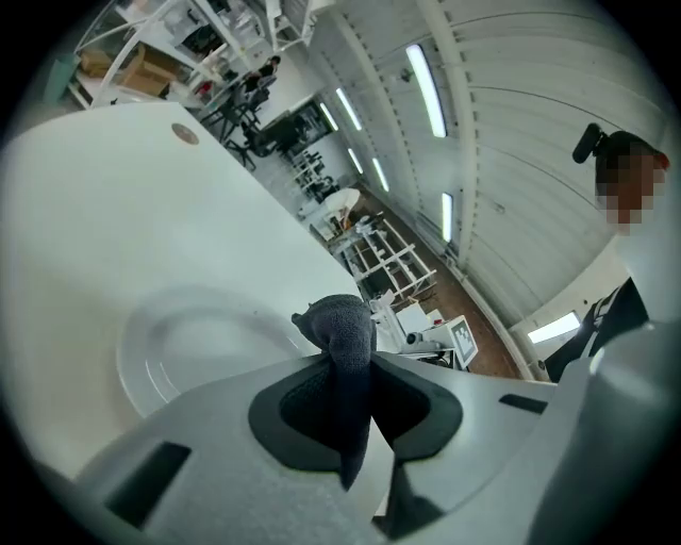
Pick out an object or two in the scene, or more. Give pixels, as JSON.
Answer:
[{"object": "plate", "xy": [198, 348]}]

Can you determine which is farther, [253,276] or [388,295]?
[388,295]

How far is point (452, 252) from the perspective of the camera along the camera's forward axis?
3.831 meters

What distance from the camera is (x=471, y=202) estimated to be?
232.8 cm

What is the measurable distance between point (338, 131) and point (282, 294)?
6.221 m

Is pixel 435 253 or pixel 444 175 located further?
pixel 435 253

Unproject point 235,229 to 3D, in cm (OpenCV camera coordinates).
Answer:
(-15.5, -6.0, 19.8)

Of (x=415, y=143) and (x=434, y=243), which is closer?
(x=415, y=143)

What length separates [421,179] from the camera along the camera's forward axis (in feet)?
11.699

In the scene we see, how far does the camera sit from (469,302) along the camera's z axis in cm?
350.6

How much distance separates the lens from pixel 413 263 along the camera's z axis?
14.631ft

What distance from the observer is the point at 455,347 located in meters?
0.181

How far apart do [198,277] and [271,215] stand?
23.2 cm

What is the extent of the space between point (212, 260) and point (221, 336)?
0.082 metres

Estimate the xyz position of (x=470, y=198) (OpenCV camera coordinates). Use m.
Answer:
(2.195, -1.295, 2.272)

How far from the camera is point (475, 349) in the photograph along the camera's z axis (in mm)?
201

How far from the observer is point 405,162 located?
3.508 metres

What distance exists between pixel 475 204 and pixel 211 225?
3.549m
